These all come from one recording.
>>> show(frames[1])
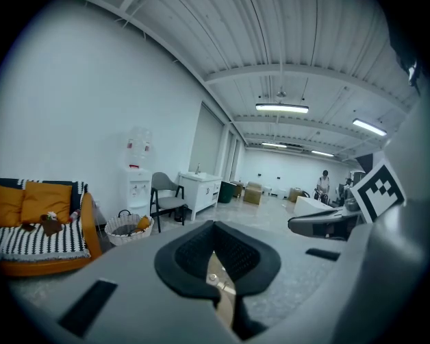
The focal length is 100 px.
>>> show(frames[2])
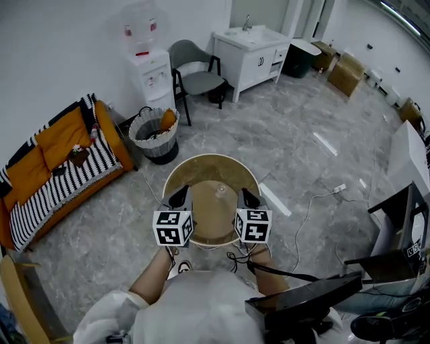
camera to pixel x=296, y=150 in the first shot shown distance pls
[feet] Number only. 14.1
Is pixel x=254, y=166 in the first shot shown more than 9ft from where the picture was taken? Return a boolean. true
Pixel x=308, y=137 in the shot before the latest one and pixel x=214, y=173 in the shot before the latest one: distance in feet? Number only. 13.6
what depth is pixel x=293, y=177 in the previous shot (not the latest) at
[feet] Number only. 14.7
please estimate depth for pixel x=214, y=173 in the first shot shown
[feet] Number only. 11.8
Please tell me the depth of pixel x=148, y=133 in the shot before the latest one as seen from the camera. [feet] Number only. 3.3
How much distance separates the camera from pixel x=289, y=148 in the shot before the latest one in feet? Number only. 14.6
